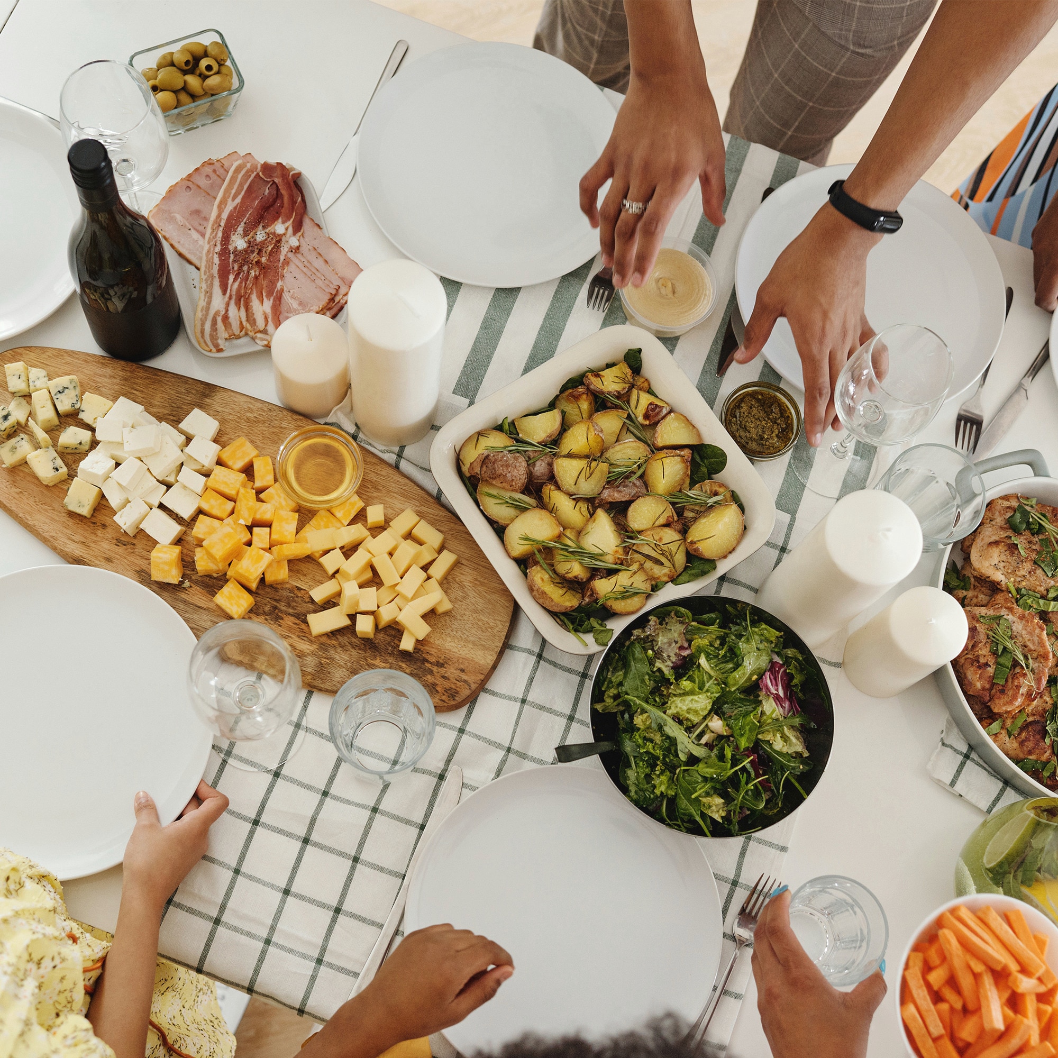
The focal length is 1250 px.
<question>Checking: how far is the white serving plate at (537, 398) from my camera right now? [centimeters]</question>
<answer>The camera is 108cm from the white serving plate at (537, 398).</answer>
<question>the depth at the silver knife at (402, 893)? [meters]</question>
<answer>It's roughly 1.01m from the lens.</answer>
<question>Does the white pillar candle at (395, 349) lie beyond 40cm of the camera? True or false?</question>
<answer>true</answer>
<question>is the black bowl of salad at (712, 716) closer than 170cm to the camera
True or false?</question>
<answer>true</answer>
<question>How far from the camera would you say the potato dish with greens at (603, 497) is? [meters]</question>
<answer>It's roughly 1.05m from the lens.</answer>
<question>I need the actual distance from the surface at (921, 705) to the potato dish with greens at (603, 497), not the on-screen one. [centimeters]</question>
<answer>34cm</answer>
